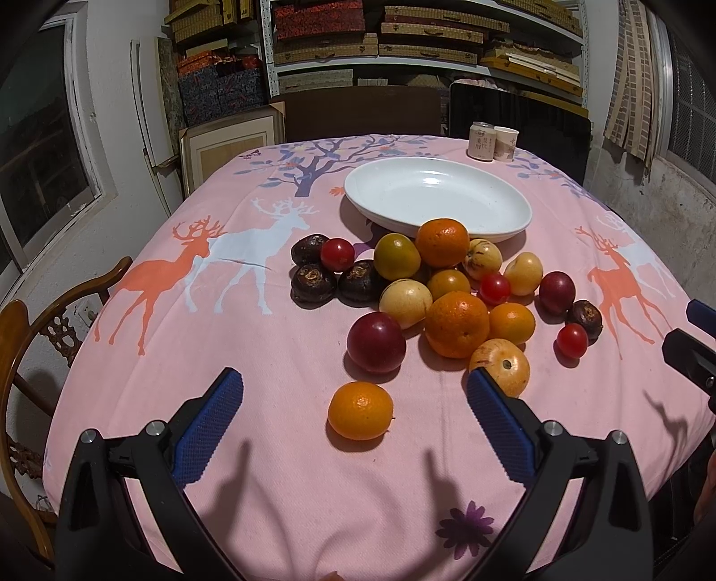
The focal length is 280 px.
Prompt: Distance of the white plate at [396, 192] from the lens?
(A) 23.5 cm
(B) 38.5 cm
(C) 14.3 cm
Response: B

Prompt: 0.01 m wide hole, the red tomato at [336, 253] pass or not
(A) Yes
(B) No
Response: B

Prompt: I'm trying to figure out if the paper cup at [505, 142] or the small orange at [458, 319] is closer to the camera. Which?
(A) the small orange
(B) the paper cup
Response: A

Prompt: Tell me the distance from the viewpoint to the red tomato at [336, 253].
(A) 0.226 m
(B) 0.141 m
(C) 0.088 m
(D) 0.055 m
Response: A

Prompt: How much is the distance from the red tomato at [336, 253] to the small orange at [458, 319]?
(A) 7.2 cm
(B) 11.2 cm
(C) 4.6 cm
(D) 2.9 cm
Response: B

